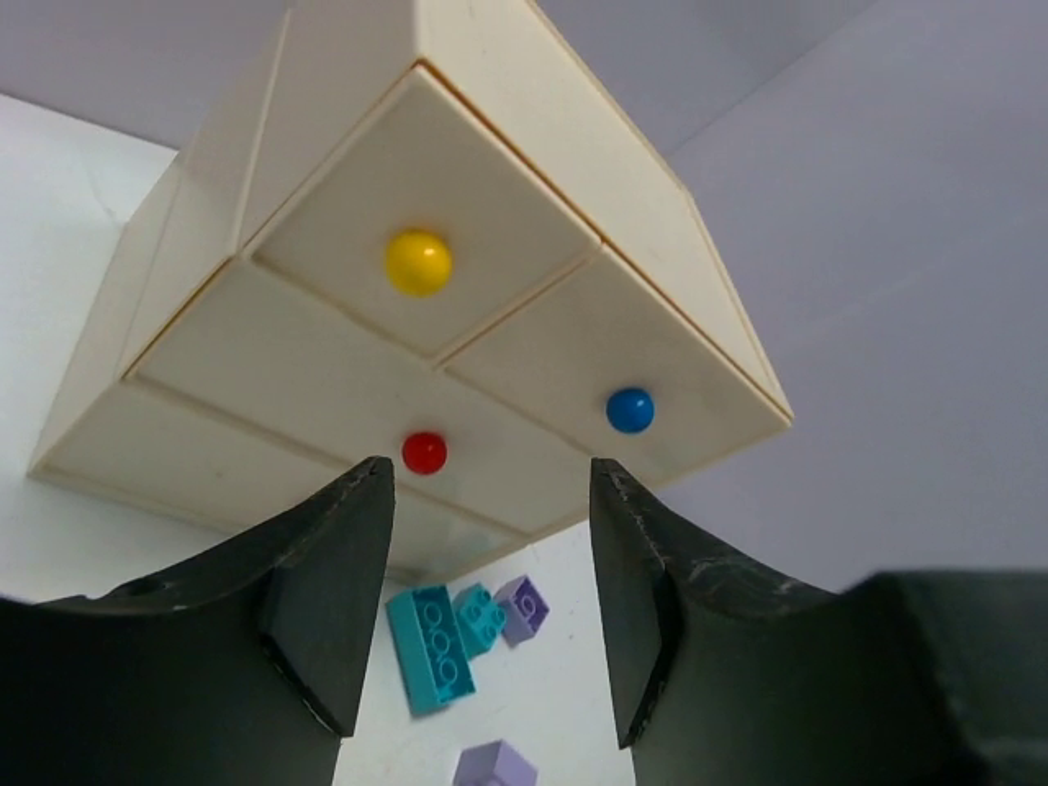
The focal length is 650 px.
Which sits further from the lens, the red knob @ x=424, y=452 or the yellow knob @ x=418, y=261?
I'd go with the red knob.
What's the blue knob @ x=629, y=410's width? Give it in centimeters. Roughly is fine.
I'd say 2 cm.
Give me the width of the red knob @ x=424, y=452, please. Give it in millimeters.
Around 19 mm, I'd say.
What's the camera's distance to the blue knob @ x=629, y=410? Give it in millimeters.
Around 253 mm.
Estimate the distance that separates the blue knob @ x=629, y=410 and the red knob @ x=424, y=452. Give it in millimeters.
Approximately 86 mm.
